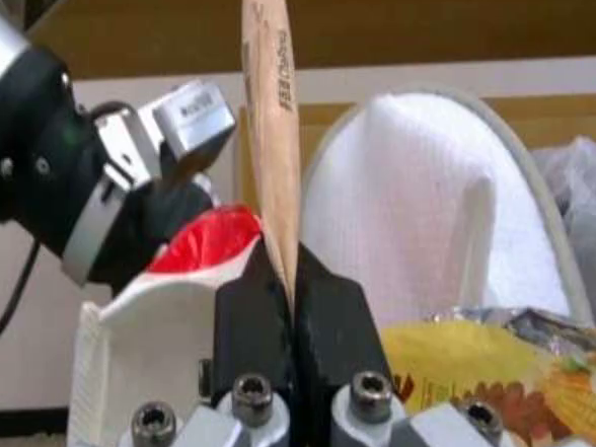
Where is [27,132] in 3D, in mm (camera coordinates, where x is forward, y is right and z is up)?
(190, -109, 28)

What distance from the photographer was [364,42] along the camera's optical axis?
0.818 metres

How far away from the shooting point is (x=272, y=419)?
0.091m

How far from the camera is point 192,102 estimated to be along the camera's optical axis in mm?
219

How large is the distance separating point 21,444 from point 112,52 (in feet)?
2.348

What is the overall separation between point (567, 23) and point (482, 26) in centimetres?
13.5

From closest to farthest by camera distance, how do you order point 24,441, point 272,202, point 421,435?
point 421,435, point 272,202, point 24,441

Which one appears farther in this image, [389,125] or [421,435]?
[389,125]

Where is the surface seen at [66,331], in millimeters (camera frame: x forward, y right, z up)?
(1070, -532, -187)

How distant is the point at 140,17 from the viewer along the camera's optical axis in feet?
2.505

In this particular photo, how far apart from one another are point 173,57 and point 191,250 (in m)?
0.683

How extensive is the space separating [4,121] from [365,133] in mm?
151

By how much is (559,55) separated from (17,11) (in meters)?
0.852

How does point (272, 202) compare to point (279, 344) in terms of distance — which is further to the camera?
point (272, 202)

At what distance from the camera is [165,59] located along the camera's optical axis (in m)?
0.777

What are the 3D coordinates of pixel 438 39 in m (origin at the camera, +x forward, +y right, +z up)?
(0.833, 0.220, 0.217)

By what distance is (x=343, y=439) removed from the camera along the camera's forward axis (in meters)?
0.089

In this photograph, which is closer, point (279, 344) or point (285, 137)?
point (279, 344)

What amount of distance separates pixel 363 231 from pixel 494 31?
0.726m

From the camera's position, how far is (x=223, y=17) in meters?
0.782

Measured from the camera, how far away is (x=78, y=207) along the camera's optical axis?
0.199 meters

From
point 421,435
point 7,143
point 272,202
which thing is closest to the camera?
point 421,435

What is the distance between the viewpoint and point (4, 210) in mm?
203
